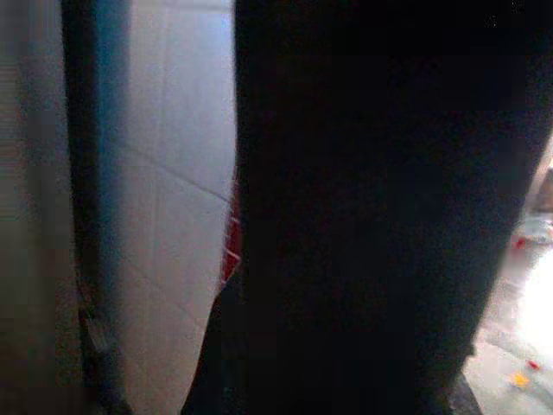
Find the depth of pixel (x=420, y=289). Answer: 62 millimeters
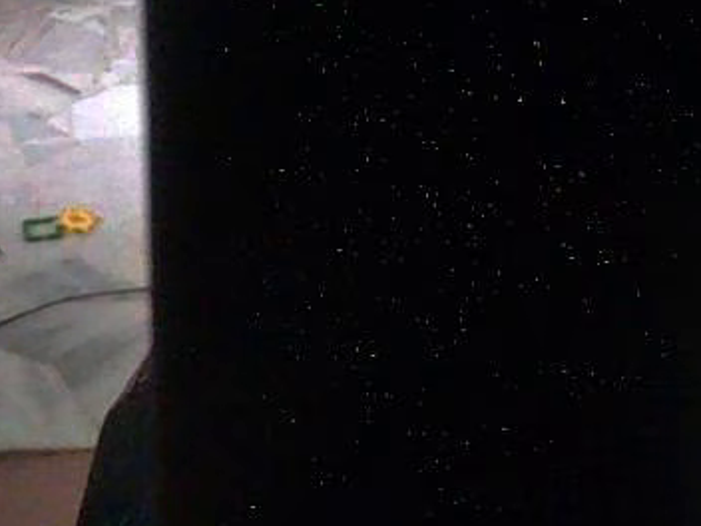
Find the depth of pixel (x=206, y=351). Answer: 62 millimeters
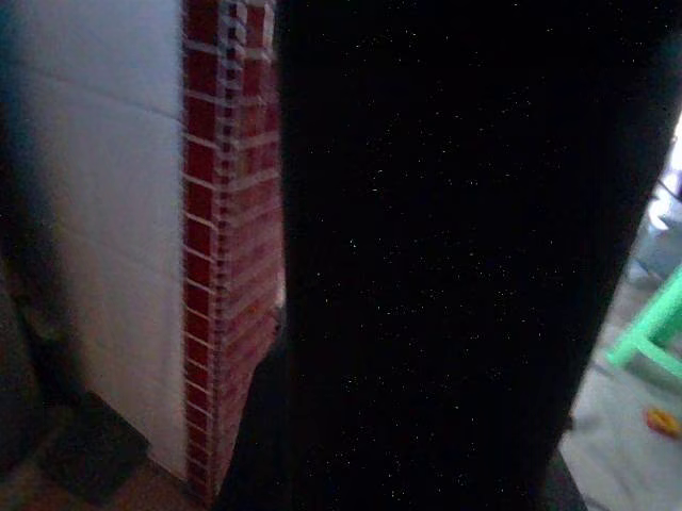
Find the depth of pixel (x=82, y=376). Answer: 864 millimeters
